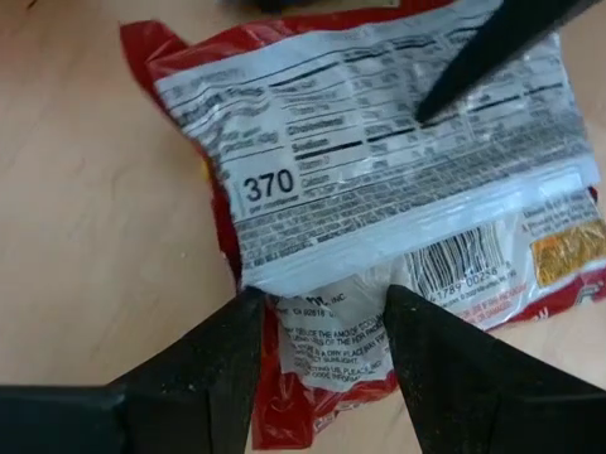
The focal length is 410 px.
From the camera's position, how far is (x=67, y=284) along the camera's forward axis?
10.6 centimetres

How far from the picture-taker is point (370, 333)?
0.105 meters

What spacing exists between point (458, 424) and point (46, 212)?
10.8 cm

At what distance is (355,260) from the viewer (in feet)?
0.330

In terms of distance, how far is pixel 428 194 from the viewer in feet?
0.351

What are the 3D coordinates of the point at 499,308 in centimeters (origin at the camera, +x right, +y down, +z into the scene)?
(5.3, 2.2, 11.2)

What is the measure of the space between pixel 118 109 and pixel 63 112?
1.4cm

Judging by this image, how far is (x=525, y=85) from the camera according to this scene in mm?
119

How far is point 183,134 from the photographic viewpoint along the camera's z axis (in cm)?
10.6

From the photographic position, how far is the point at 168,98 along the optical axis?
0.102 meters

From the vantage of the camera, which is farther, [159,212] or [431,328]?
[159,212]

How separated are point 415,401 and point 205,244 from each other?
66 millimetres

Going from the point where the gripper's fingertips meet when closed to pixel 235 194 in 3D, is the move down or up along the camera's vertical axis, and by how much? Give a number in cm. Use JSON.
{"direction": "up", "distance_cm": 2.8}

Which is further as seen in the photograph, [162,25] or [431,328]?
[162,25]

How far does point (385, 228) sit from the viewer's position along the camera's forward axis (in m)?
0.103

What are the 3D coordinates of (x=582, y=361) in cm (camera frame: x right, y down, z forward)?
(9.3, 4.5, 13.9)

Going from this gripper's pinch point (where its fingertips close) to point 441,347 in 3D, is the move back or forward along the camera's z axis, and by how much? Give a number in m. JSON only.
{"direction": "back", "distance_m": 0.034}

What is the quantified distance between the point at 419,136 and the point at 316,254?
43mm

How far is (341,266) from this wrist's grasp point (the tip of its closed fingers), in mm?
15

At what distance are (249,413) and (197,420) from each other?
0.117 ft

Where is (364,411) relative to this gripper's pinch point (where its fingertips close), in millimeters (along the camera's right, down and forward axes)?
(13, 36, 13)

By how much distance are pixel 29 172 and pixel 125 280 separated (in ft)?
0.125

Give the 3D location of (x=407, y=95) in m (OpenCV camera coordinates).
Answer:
(0.028, -0.036, 0.113)

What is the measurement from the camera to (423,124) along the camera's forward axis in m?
0.112

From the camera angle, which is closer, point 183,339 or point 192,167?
point 183,339
